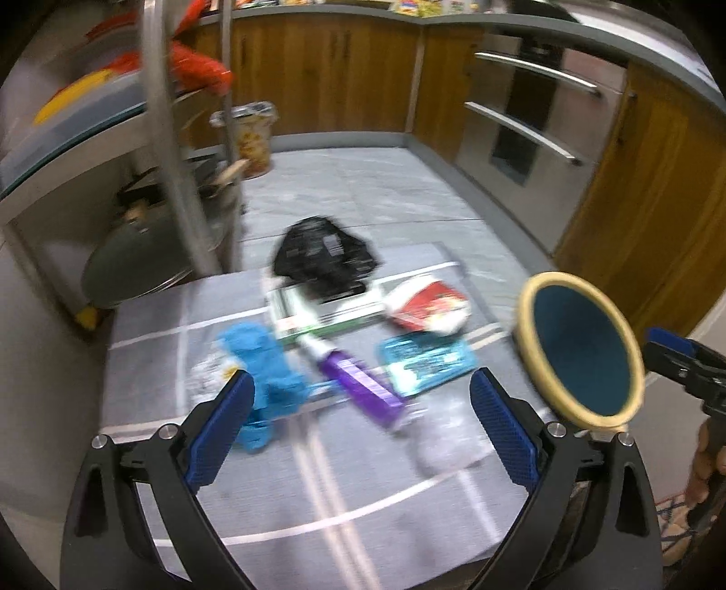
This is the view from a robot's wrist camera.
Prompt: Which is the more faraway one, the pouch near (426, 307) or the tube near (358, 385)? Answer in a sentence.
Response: Measured from the camera, the farther of the pouch near (426, 307) and the tube near (358, 385) is the pouch.

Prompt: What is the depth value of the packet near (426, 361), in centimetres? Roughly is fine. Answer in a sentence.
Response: The packet near (426, 361) sits 28 cm from the camera.

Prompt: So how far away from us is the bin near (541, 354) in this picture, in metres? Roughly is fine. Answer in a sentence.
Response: The bin near (541, 354) is at a depth of 0.27 m.

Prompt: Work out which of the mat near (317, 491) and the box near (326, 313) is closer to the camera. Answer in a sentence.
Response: Looking at the mat near (317, 491) and the box near (326, 313), the camera sits closer to the mat.

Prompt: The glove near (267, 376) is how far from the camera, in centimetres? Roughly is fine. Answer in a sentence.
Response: The distance between the lens and the glove near (267, 376) is 19 cm.

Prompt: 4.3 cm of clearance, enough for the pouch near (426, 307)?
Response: No

